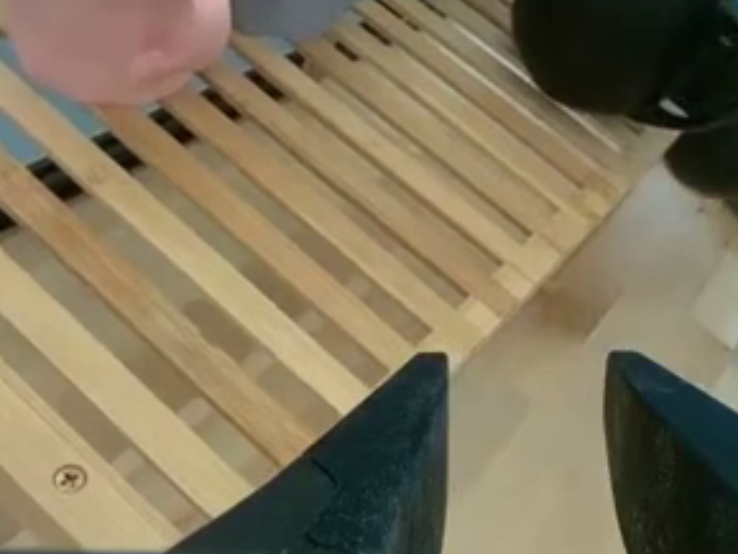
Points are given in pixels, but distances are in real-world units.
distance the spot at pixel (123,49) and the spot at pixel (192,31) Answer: 0.041 m
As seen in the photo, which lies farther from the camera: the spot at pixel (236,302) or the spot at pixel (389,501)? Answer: the spot at pixel (236,302)
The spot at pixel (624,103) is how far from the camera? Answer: 0.412 m
